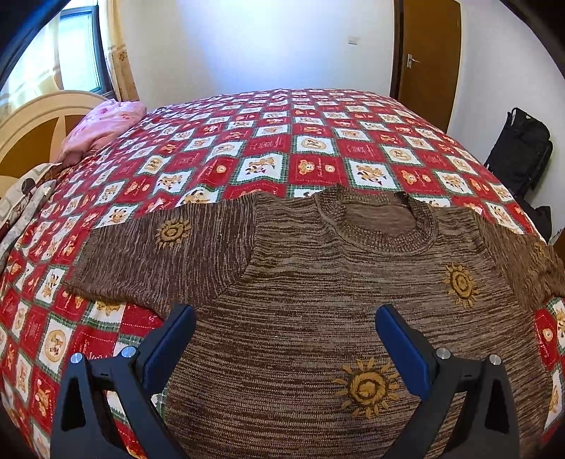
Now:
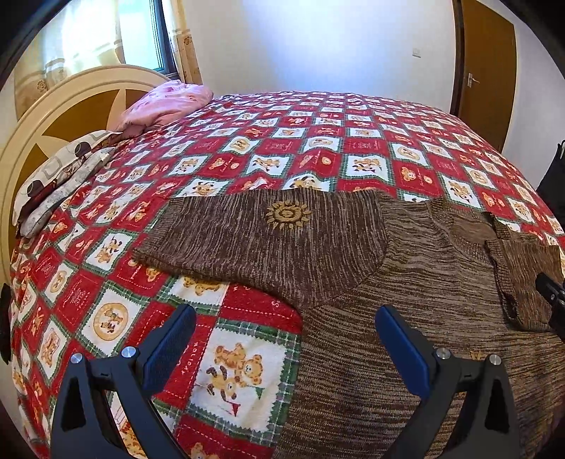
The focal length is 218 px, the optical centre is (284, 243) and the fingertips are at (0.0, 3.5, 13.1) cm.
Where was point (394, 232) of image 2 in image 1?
[265, 235]
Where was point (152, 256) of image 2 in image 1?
[76, 286]
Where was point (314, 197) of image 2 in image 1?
[196, 211]
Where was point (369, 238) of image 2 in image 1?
[237, 246]
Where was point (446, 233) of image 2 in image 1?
[331, 227]
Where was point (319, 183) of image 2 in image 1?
[208, 194]
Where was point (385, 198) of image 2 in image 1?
[263, 200]
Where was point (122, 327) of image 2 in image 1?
[62, 349]
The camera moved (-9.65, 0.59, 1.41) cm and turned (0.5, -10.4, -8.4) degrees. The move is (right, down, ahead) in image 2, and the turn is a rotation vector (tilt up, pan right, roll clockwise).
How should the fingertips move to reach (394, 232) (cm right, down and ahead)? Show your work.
In image 1: (265, 235)
Lens distortion: too large to triangulate
Depth ≈ 21.5 cm
Right of the camera ≈ 11.9 cm
Down from the camera ≈ -1.2 cm
From the fingertips = (right, down, depth) - fingertips = (11.9, -1.2, 21.5) - (0.0, 3.5, 13.1) = (11.9, -4.7, 8.4) cm
Between the fingers? no
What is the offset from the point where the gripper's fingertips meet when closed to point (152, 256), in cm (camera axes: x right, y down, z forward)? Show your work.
In image 1: (76, 286)
Lens distortion: too large to triangulate
Depth ≈ 22.5 cm
Right of the camera ≈ -15.7 cm
Down from the camera ≈ 1.5 cm
From the fingertips = (right, down, depth) - fingertips = (-15.7, 1.5, 22.5) - (0.0, 3.5, 13.1) = (-15.7, -2.0, 9.4) cm
Between the fingers? no
